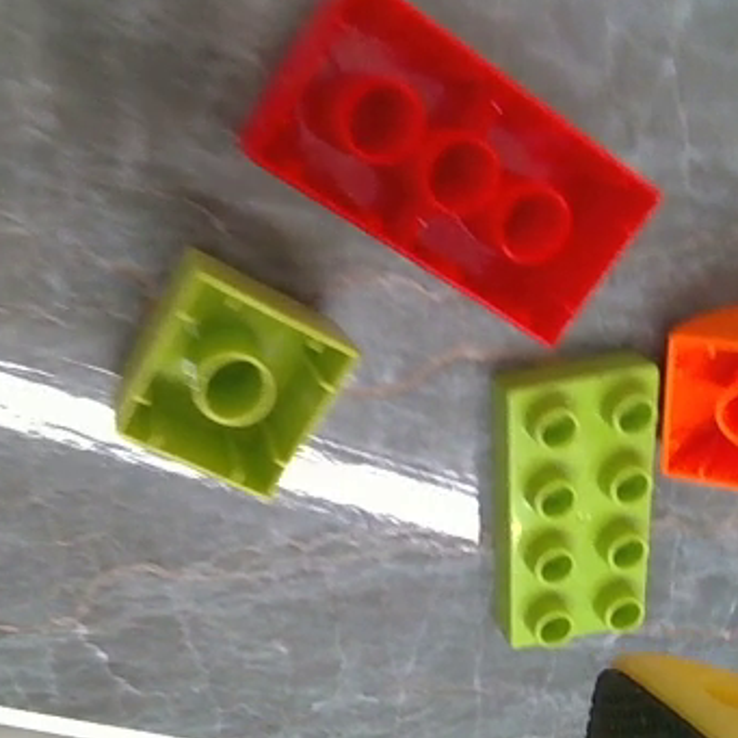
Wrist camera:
Query: Tap the small red block near (384, 120) on its side nearest the green block near (576, 423). Does it scoot left or right as the camera sees it?
Result: Left
Query: Which sits closer to the frame's right border: the small red block near (384, 120) or the green block near (576, 423)?
Result: The green block
